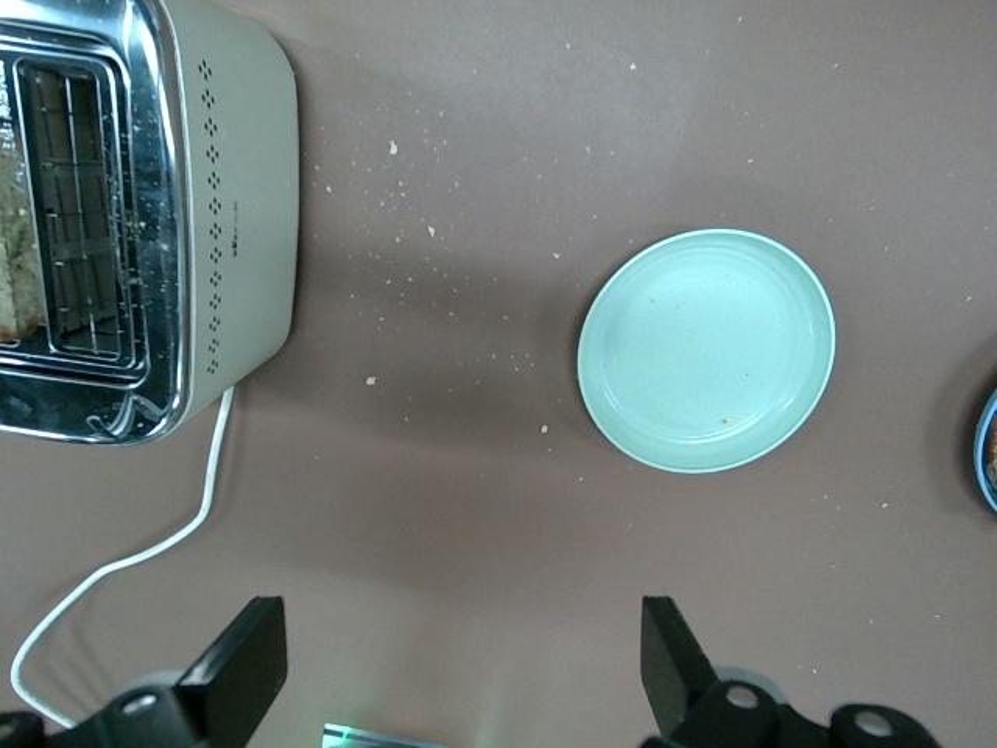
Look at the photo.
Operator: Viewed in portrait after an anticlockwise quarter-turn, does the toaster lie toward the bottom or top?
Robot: Bottom
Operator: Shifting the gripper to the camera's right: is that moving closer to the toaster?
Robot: No
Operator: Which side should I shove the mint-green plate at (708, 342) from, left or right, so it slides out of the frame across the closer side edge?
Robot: Left
